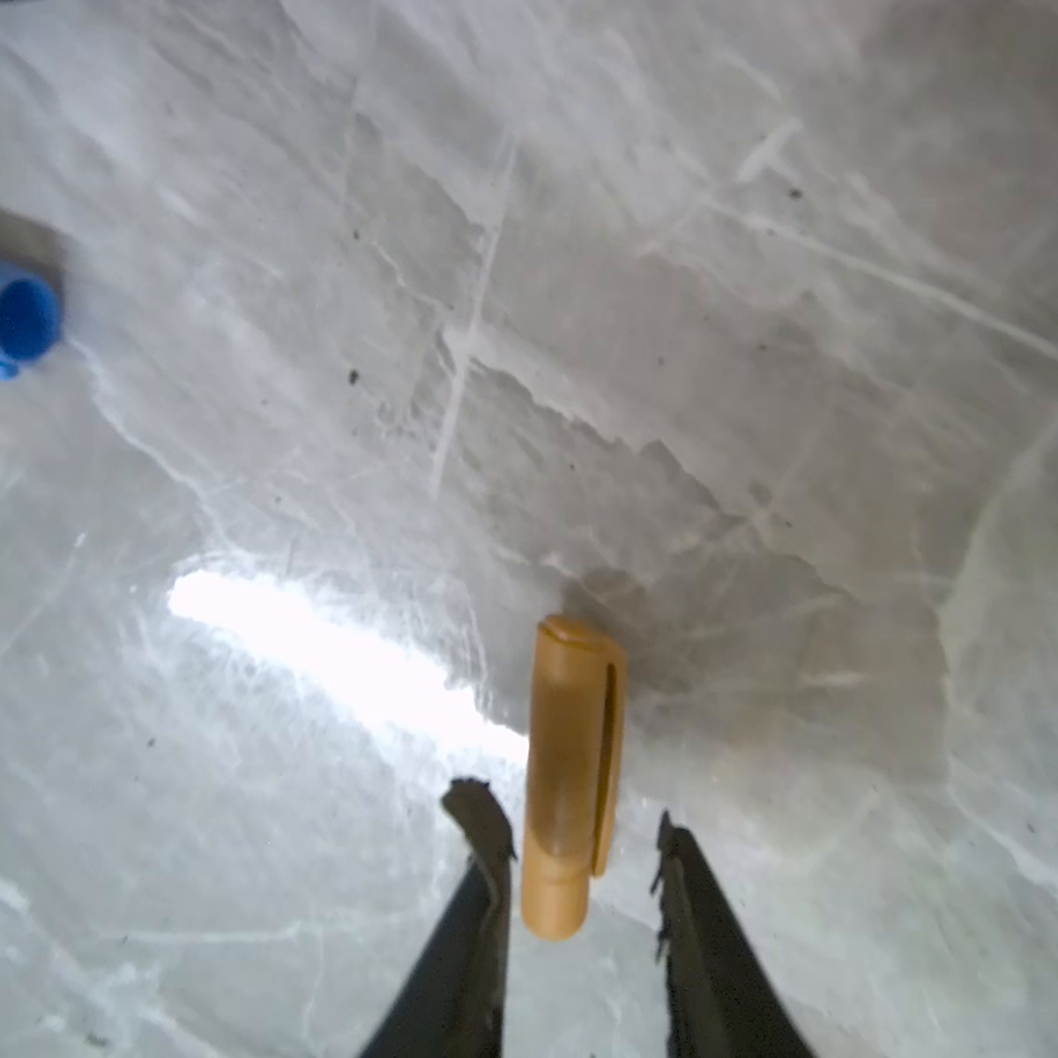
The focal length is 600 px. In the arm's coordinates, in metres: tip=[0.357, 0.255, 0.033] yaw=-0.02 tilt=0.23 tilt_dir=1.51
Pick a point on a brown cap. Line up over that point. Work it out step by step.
Brown cap: pixel (575, 750)
Where the gripper would land: (574, 816)
Gap right in the image ≈ 0.000 m
Gap up in the image ≈ 0.012 m
Image right, in the arm's axes = (cos(yaw), sin(yaw)) = (cos(-0.02), sin(-0.02)) = (1.000, -0.020)
Image up, in the arm's axes = (-sin(yaw), cos(yaw)) = (0.020, 1.000)
Move = gap right * image right + gap up * image up = 0.000 * (1.000, -0.020) + 0.012 * (0.020, 1.000) = (0.000, 0.012) m
Goal = tip + move = (0.357, 0.255) + (0.000, 0.012) = (0.357, 0.267) m
Length of the move = sqrt(0.000^2 + 0.012^2) = 0.012 m
Lined up to begin with (within 0.02 m)? 0.012 < 0.02, so yes
